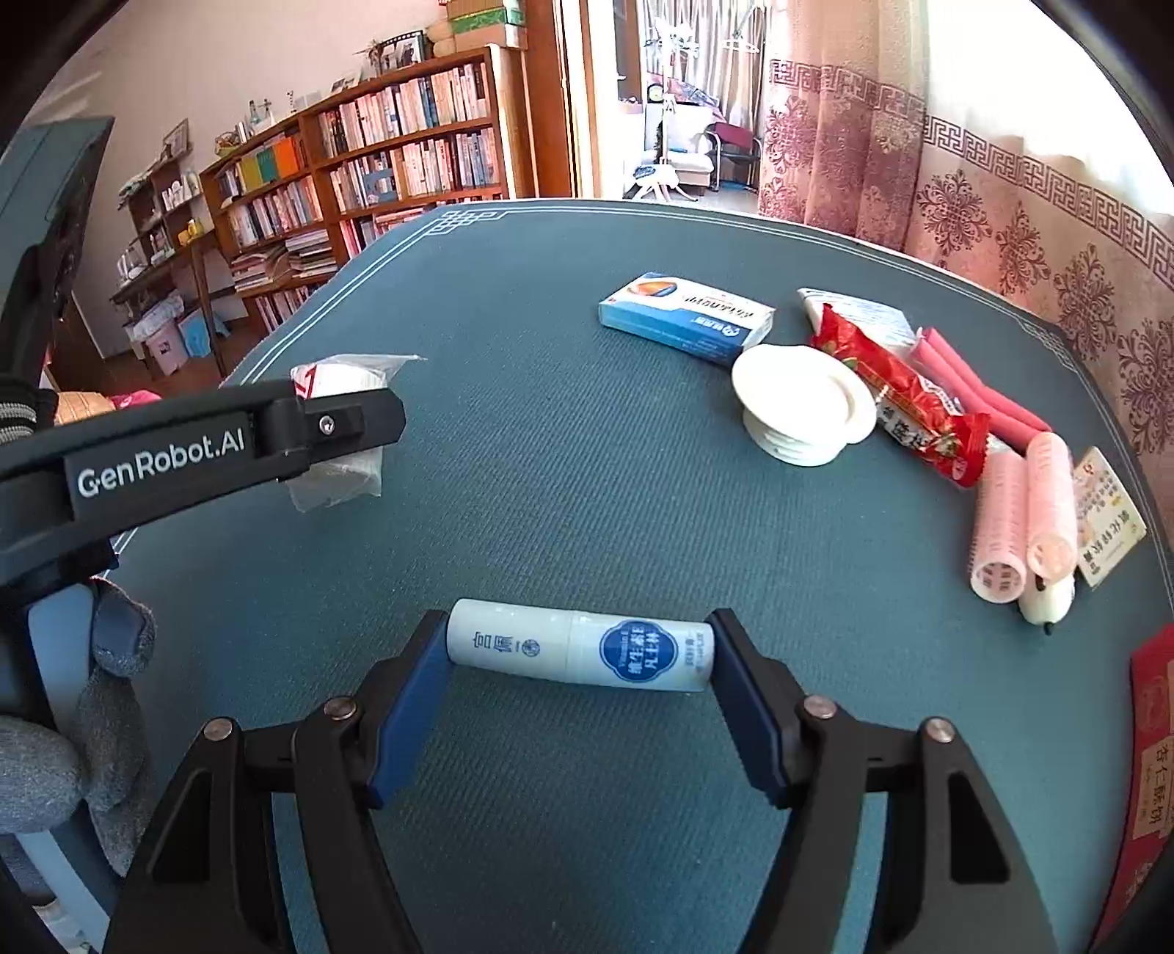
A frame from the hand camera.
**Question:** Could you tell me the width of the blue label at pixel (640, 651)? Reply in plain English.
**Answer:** Best guess: 1.5 centimeters.

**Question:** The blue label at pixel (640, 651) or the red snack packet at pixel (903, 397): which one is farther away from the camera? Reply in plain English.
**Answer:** The more distant is the red snack packet.

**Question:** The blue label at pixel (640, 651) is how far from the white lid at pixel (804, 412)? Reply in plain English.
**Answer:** I get 12.4 centimeters.

